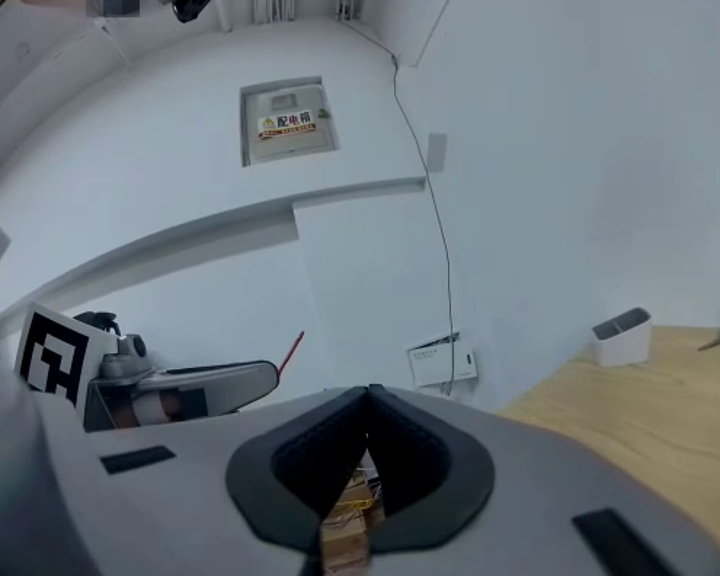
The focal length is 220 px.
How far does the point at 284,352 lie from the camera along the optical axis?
0.961 m

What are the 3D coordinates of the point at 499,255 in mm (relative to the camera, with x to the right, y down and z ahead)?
(563, -129, 786)

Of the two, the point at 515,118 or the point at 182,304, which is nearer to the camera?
the point at 515,118

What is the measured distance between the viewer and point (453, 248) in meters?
1.012

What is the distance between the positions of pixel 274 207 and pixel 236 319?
1.753 feet

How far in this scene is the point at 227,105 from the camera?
0.822 meters

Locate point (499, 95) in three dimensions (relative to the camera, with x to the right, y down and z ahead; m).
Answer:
(0.482, -0.670, 0.523)

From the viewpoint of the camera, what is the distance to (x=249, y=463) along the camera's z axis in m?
0.045

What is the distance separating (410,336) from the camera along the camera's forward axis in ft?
3.193

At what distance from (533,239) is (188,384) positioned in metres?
0.888

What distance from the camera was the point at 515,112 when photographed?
1.642 ft

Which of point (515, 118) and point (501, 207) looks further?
point (501, 207)

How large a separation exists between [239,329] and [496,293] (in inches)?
45.52

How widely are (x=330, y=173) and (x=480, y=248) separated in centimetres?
73.8

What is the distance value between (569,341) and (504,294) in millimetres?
323

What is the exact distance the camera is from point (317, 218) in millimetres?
918

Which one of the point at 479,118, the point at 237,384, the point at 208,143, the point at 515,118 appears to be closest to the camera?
the point at 237,384

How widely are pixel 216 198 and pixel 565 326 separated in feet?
4.607

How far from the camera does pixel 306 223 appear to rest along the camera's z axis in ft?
2.986

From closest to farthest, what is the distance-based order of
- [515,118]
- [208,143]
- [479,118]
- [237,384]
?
1. [237,384]
2. [515,118]
3. [479,118]
4. [208,143]

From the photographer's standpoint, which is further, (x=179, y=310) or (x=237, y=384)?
(x=179, y=310)

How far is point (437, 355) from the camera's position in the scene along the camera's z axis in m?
0.936

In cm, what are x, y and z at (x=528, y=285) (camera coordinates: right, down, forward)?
(61.5, -0.3, 68.0)
